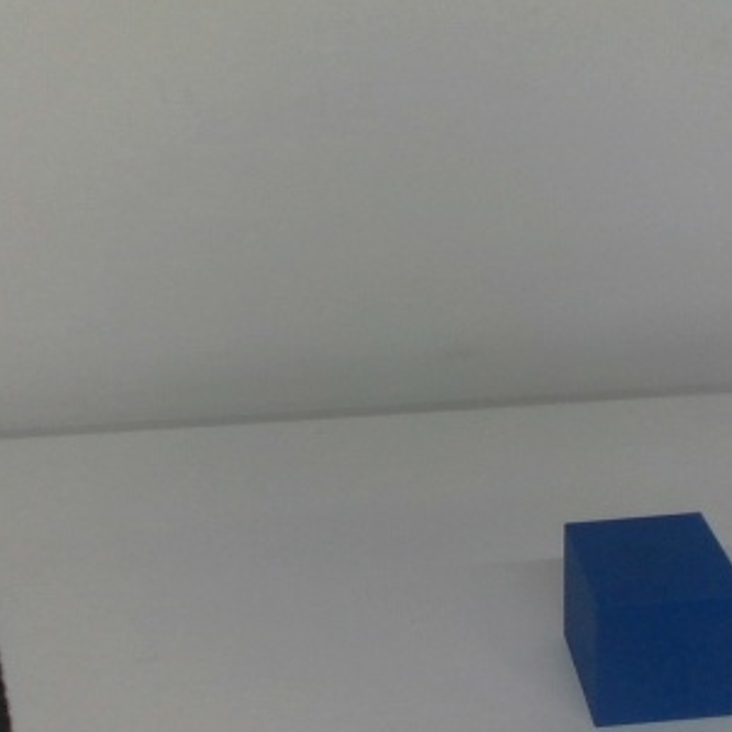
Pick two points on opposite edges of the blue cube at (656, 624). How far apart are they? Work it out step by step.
Actual size ≈ 6.8 cm
Opposite edges: (648, 518), (665, 720)
Apparent size = sqrt((665 - 648)^2 + (720 - 518)^2) = 203 px
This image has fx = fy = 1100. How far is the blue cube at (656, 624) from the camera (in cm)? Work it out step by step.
Distance = focal length * actual size / apparent size = 1100 * 6.8 / 203 = 36.8 cm
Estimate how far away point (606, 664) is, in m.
0.36
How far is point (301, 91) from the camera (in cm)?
56.5
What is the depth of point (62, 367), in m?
0.62
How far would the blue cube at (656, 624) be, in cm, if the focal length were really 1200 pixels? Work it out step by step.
Distance = focal length * actual size / apparent size = 1200 * 6.8 / 203 = 40.2 cm
